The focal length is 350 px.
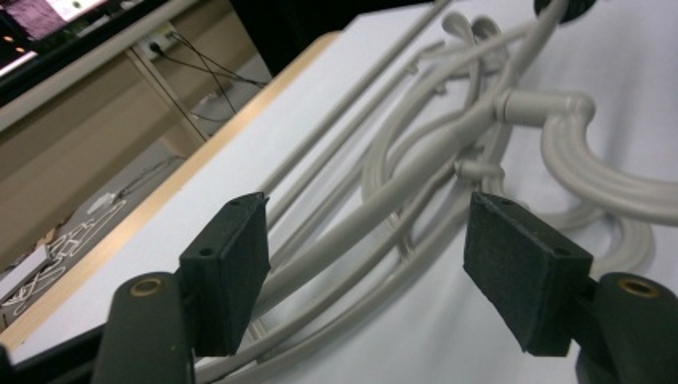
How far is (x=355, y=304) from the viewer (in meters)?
0.209

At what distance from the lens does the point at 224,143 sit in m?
0.486

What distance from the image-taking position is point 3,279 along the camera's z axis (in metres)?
1.881

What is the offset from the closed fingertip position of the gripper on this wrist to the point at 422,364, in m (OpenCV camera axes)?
(0.033, 0.080, 0.063)

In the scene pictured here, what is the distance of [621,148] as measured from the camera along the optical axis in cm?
21.6

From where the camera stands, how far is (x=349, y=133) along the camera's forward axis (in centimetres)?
34.6

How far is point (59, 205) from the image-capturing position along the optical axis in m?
1.370

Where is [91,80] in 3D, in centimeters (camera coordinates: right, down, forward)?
(-96.1, -43.3, 133.6)

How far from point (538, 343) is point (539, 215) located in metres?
0.154

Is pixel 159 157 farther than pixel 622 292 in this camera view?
Yes

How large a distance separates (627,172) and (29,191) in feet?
5.630

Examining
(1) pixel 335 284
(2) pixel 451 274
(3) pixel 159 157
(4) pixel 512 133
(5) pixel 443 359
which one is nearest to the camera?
(5) pixel 443 359

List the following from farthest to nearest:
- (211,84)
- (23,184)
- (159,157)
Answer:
(159,157), (211,84), (23,184)

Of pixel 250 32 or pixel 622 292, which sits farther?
pixel 250 32

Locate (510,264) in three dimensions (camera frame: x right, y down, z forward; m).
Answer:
(0.041, 0.017, 0.082)

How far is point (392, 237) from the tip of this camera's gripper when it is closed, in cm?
11.8

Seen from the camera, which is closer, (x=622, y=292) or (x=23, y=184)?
(x=622, y=292)

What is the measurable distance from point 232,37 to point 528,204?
5.743ft

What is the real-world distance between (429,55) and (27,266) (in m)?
2.420

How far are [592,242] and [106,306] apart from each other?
37.5 centimetres

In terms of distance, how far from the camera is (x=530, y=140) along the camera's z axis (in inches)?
9.85

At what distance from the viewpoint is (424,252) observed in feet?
0.706

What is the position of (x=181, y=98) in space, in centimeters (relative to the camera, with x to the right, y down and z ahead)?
(-72.2, -42.9, 157.9)

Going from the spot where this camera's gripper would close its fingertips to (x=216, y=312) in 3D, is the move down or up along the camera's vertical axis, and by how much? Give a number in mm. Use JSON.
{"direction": "down", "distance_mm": 18}

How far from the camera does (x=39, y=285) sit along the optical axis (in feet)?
5.743

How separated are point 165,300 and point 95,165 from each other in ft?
5.497

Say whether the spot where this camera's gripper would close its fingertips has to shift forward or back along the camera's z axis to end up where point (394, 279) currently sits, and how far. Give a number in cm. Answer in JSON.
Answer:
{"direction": "forward", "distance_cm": 9.7}
